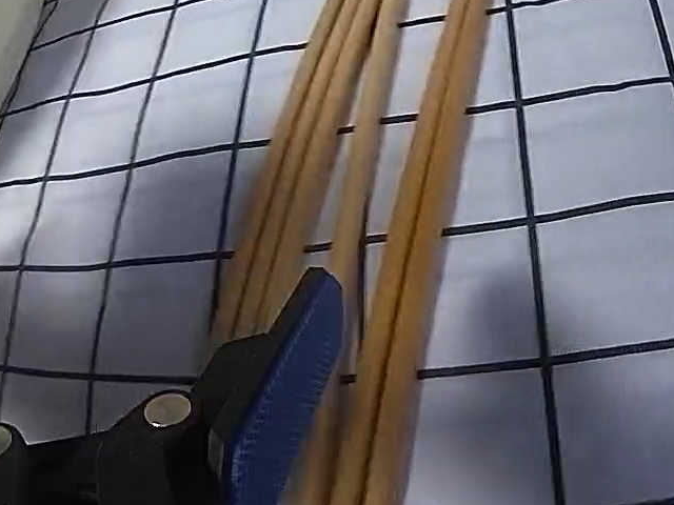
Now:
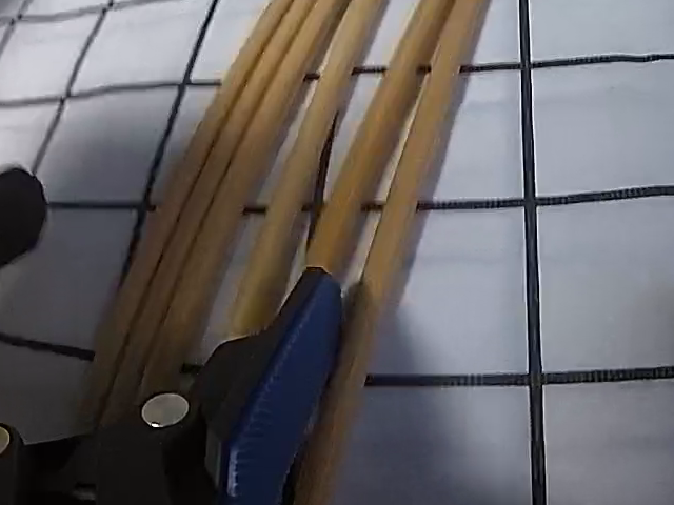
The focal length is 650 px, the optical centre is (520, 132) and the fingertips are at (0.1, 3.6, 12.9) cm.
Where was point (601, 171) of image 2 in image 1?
[587, 188]
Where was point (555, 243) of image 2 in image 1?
[555, 252]
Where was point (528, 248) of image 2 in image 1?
[532, 258]
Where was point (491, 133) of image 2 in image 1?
[495, 164]
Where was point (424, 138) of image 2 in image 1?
[442, 174]
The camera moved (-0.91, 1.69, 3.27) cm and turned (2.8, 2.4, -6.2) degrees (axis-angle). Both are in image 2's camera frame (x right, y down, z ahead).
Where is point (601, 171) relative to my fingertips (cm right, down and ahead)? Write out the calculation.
Same point in image 1: (587, 188)
Lens distortion: small
Without the rotation = (587, 188) rotated by (-2.8, -2.4, 6.2) degrees = (552, 225)
Disparity in y = 225 - 171 = 54 px
Pixels from centre = 225 - 132 = 93 px
Depth = (focal length * move down - pixels from centre * move ahead) / disparity = (650 * 1.69 - 93 * 3.27) / 54 = (1098.5 - 304.11) / 54 = 794.39 / 54 = 14.7 cm
Right of the camera = (x - centre x) * depth / focal length = (601 - 520) * 14.7 / 650 = 1.8 cm
Down from the camera = (y - centre y) * depth / focal length = (171 - 132) * 14.7 / 650 = 0.9 cm
From the fingertips = (right, down, depth) - fingertips = (1.8, 0.9, 14.7) - (0.1, 3.6, 12.9) = (1.7, -2.7, 1.8) cm
Between the fingers? no
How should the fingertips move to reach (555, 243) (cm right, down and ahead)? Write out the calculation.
Same point in image 1: (555, 252)
Lens distortion: small
Without the rotation = (555, 252) rotated by (-2.8, -2.4, 6.2) degrees = (513, 287)
Disparity in y = 287 - 243 = 44 px
Pixels from centre = 287 - 132 = 155 px
Depth = (focal length * move down - pixels from centre * move ahead) / disparity = (650 * 1.69 - 155 * 3.27) / 44 = (1098.5 - 506.85) / 44 = 591.65 / 44 = 13.4 cm
Right of the camera = (x - centre x) * depth / focal length = (555 - 520) * 13.4 / 650 = 0.7 cm
Down from the camera = (y - centre y) * depth / focal length = (243 - 132) * 13.4 / 650 = 2.3 cm
From the fingertips = (right, down, depth) - fingertips = (0.7, 2.3, 13.4) - (0.1, 3.6, 12.9) = (0.6, -1.3, 0.5) cm
Between the fingers? maybe
